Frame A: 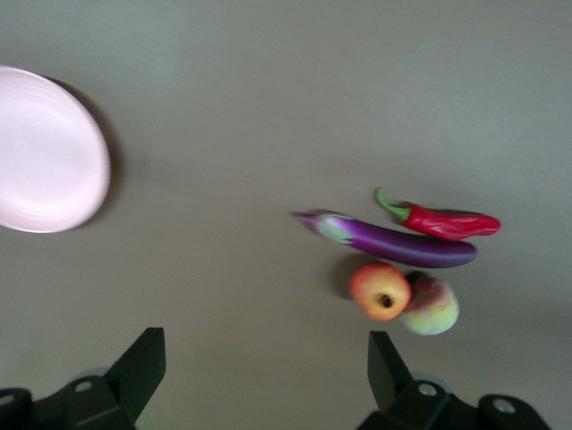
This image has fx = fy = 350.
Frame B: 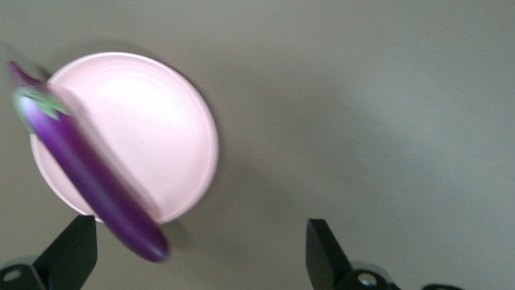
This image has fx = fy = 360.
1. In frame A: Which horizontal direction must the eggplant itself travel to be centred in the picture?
Left.
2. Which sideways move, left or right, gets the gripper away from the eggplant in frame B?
Right.
